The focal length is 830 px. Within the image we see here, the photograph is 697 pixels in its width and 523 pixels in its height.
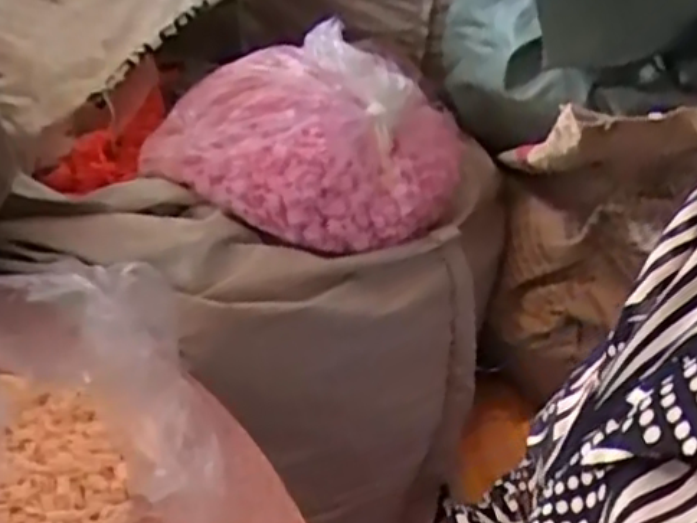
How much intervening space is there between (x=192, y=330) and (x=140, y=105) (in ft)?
1.436

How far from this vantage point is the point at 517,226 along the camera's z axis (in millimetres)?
907

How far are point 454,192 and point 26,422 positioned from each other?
0.464 metres

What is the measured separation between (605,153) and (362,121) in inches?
8.62

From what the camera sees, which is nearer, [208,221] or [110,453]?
[110,453]

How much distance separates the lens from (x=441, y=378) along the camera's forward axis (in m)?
0.825

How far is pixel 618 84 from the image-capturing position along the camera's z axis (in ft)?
2.853

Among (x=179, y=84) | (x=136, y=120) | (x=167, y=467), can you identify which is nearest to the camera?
(x=167, y=467)

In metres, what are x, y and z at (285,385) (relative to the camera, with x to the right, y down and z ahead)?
(-0.054, 0.108, 0.722)

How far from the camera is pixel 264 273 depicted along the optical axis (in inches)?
28.05

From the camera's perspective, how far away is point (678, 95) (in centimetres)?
84.5

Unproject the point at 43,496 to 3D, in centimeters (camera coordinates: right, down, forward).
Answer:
(-18.7, 14.4, 50.4)

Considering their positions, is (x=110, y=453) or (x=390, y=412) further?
(x=390, y=412)

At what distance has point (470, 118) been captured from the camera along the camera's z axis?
38.09 inches

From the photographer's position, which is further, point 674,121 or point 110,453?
point 674,121

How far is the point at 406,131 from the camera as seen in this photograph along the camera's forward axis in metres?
0.812

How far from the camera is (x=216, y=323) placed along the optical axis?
0.682 m

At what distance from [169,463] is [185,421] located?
0.185 ft

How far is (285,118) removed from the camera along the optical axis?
0.770 meters

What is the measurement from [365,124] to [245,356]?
247 mm

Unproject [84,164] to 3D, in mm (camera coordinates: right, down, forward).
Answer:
(-293, -107, 917)

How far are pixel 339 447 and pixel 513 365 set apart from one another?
0.210m

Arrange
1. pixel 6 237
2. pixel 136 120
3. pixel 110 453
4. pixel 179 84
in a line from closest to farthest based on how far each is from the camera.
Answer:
pixel 110 453, pixel 6 237, pixel 136 120, pixel 179 84
